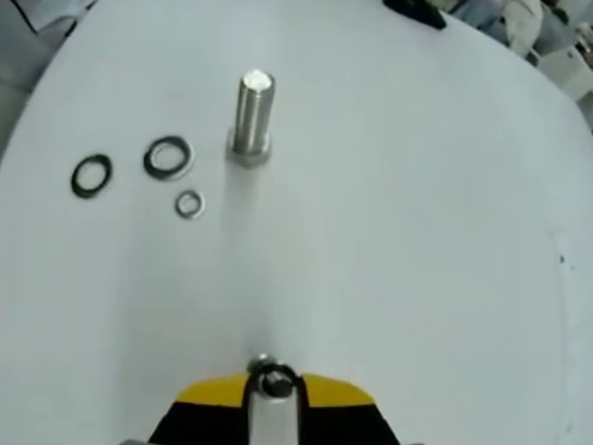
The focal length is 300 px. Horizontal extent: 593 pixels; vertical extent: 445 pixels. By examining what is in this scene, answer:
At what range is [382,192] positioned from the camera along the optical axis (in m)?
0.21

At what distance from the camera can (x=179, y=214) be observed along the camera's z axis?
6.94 inches

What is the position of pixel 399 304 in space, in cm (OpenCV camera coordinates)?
(7.0, 5.4, 18.6)

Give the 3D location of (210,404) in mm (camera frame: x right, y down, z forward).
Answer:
(-24, 53, 72)

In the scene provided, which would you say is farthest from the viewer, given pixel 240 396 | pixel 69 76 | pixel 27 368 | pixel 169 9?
pixel 169 9

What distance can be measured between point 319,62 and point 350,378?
0.869 ft

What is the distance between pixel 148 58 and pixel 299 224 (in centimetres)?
20.8

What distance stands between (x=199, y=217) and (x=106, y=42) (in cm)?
23.5

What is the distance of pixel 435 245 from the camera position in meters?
0.21

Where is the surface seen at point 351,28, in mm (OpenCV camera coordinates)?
(71, -232, 299)

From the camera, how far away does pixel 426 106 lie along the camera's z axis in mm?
270

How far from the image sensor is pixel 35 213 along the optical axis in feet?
0.50

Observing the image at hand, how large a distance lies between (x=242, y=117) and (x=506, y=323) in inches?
10.35

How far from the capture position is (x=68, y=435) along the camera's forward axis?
0.350ft

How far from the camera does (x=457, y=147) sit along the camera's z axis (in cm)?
25.9

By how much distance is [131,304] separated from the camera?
15.0 cm

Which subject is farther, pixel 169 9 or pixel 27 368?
pixel 169 9

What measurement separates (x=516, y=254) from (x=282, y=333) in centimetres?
23.6

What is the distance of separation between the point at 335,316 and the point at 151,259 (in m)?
0.12

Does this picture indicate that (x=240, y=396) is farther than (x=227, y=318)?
No

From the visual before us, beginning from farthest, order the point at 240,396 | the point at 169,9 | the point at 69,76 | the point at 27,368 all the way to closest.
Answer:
the point at 169,9
the point at 69,76
the point at 27,368
the point at 240,396

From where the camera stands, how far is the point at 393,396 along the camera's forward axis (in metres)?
0.16
